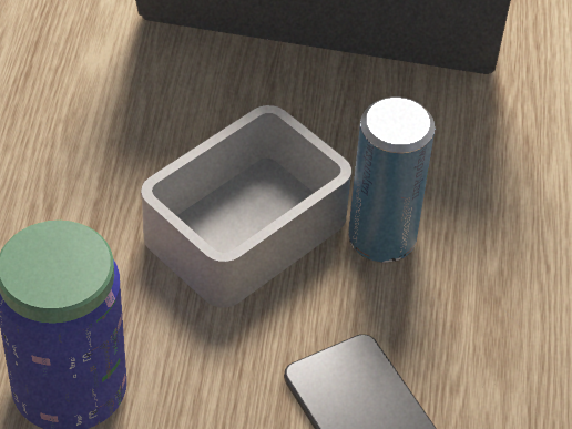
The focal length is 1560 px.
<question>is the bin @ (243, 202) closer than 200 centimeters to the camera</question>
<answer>Yes.</answer>
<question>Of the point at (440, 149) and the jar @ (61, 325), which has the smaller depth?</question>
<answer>The jar @ (61, 325).</answer>
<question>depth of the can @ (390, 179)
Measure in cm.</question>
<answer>About 112.0 centimeters.</answer>
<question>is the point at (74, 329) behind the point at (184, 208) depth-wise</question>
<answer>No.</answer>
